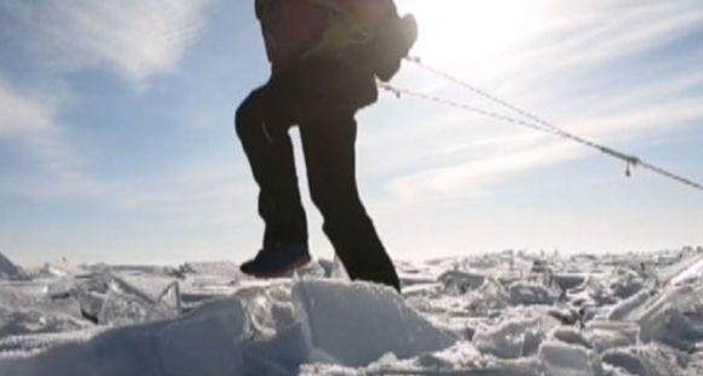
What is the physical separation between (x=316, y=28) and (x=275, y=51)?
0.91ft

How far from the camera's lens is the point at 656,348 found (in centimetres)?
264

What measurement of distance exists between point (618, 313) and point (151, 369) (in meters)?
2.67

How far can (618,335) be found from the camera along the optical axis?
2955 millimetres

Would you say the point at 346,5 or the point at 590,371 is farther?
the point at 346,5

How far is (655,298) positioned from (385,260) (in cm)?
128

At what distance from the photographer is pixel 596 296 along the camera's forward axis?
522 centimetres

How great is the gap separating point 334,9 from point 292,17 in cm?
22

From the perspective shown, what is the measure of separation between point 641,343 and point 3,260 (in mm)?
4572

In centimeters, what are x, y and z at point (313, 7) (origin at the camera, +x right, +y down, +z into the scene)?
(-18, -87, 381)

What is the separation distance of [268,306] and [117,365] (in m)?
0.87

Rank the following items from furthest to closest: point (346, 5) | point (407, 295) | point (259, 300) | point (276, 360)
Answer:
1. point (407, 295)
2. point (346, 5)
3. point (259, 300)
4. point (276, 360)

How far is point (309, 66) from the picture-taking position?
3794 mm

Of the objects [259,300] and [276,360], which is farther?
[259,300]

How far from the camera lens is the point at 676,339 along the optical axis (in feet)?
10.5

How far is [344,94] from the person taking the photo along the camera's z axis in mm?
3848

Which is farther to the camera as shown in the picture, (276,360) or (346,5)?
(346,5)

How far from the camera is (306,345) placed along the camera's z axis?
2.09m

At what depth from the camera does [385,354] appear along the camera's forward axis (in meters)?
2.12

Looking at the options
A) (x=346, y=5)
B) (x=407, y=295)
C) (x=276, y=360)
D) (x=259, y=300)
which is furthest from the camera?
(x=407, y=295)

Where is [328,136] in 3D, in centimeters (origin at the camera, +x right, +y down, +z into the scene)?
(-11, -25, 387)

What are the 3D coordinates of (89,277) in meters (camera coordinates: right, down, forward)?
(-1.41, 0.48, 4.18)

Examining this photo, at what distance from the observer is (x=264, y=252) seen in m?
4.01
